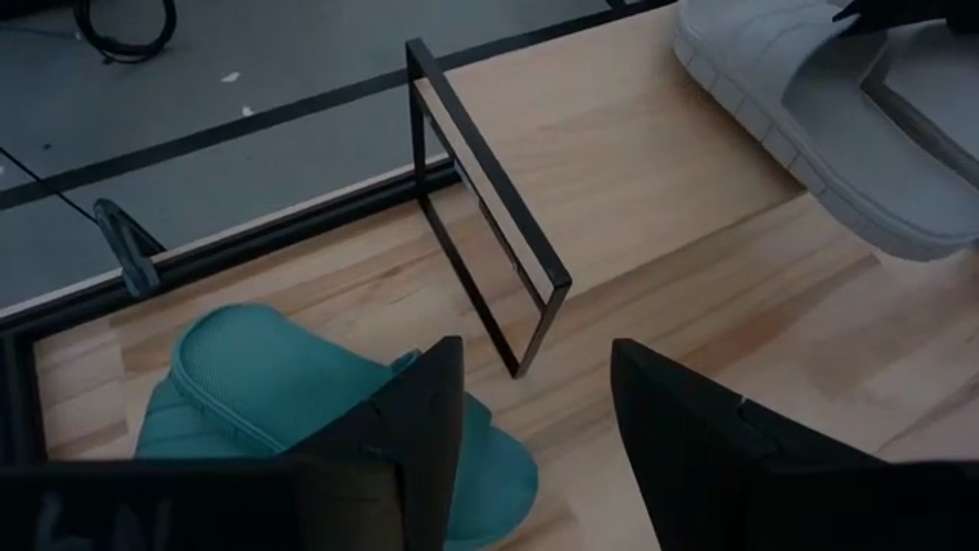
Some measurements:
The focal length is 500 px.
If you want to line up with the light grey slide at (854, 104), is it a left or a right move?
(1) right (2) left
(1)
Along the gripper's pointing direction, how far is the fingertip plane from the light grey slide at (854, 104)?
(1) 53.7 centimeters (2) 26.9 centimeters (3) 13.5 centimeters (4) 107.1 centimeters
(2)
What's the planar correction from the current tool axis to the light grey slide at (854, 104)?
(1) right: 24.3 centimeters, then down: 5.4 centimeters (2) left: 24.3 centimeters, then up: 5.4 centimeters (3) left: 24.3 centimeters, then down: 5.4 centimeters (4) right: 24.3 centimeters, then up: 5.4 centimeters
(4)
